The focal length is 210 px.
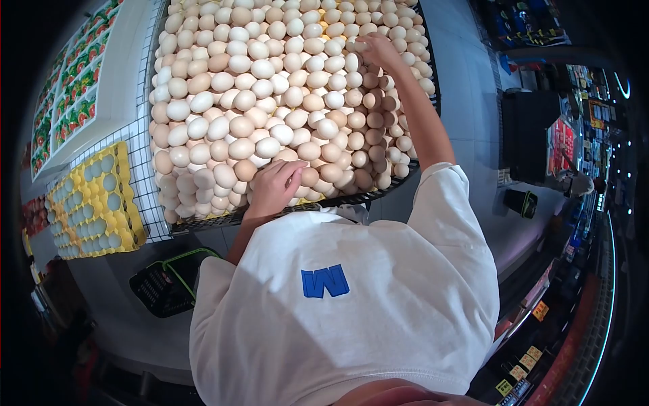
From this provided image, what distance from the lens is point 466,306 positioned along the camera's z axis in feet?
0.509

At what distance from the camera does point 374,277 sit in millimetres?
227

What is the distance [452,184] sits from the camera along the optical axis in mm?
268

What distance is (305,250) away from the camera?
295 millimetres

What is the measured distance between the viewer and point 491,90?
1522 millimetres

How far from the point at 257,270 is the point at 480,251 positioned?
0.270 m

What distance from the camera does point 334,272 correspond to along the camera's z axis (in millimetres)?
249

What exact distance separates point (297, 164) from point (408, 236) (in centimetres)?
21.6

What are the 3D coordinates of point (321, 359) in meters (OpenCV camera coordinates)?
(-0.012, 0.137, 0.151)

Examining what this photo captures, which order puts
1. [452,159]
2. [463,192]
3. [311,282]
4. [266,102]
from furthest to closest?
[266,102] > [452,159] > [463,192] > [311,282]

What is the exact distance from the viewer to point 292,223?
32.6cm

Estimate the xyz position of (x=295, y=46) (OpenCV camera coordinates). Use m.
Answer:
(-0.091, -0.375, 0.367)

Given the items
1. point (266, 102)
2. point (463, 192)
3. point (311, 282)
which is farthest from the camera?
point (266, 102)

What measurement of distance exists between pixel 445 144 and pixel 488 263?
0.713ft

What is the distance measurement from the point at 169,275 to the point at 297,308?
4.251 ft

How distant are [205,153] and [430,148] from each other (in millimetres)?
413

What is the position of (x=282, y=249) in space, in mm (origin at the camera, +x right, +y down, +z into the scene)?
(-71, 57, 274)

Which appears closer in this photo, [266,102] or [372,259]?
[372,259]

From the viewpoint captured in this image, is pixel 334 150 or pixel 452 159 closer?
pixel 452 159

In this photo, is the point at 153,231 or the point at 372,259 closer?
the point at 372,259

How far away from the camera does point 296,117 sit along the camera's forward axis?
420 mm

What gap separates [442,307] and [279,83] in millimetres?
476

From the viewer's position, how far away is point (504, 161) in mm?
1935
